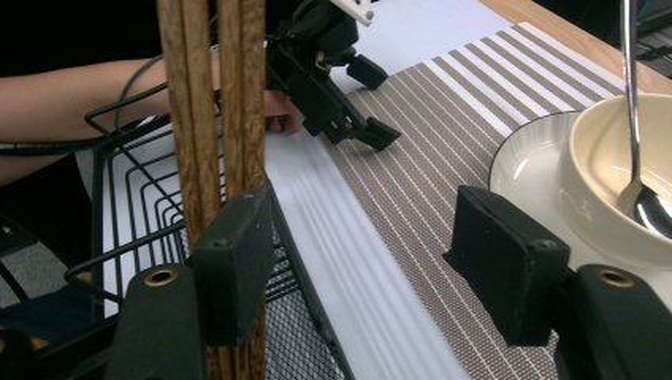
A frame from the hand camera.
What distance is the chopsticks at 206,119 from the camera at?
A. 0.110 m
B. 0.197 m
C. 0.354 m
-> A
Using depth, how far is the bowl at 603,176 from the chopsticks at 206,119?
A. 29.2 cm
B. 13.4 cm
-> A
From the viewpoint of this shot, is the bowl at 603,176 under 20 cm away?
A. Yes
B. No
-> B
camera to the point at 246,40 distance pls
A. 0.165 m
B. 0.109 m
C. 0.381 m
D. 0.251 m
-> B
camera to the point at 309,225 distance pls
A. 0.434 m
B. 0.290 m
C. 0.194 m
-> B
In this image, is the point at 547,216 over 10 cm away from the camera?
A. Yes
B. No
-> A
